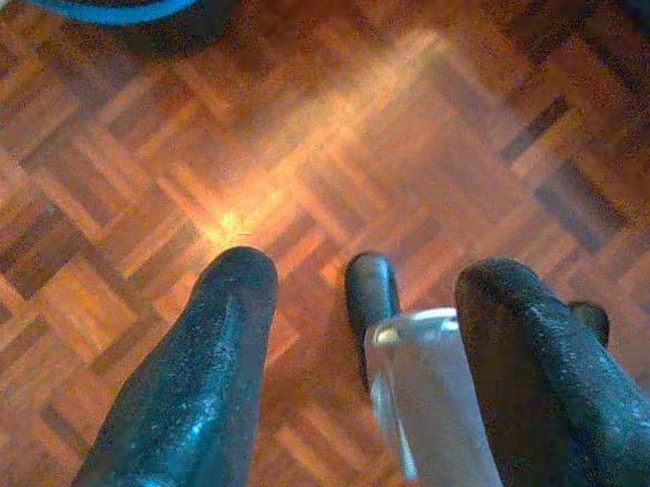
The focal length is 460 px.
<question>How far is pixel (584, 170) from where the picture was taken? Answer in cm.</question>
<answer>65.4</answer>
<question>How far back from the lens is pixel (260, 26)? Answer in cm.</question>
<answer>66.2</answer>
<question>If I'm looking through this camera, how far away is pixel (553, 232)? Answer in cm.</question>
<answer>65.1</answer>
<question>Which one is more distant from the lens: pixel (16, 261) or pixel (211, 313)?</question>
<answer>pixel (16, 261)</answer>
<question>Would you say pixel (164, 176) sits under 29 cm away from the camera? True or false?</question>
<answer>False.</answer>
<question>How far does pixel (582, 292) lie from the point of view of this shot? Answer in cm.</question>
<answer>64.9</answer>
